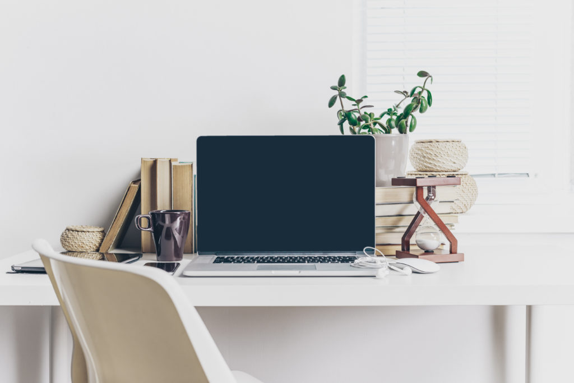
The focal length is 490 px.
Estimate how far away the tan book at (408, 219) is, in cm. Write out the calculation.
Edges: (375, 222), (458, 219)
Actual span ≈ 19.6 cm
Apparent span = √((458 - 375)² + (222 - 219)²) = 83 px
Depth = focal length · actual span / apparent span = 490 · 19.6 / 83 = 115.7 cm
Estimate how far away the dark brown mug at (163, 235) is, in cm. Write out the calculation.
Edges: (134, 223), (190, 223)
Actual span ≈ 12.4 cm
Apparent span = 190 - 134 = 56 px
Depth = focal length · actual span / apparent span = 490 · 12.4 / 56 = 108.5 cm
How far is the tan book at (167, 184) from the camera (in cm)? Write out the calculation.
Edges: (166, 158), (166, 209)
Actual span ≈ 12.6 cm
Apparent span = 209 - 158 = 51 px
Depth = focal length · actual span / apparent span = 490 · 12.6 / 51 = 121.1 cm
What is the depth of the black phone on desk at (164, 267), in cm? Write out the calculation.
Edges: (143, 265), (179, 266)
Actual span ≈ 7.5 cm
Apparent span = √((179 - 143)² + (266 - 265)²) = 36 px
Depth = focal length · actual span / apparent span = 490 · 7.5 / 36 = 102.1 cm
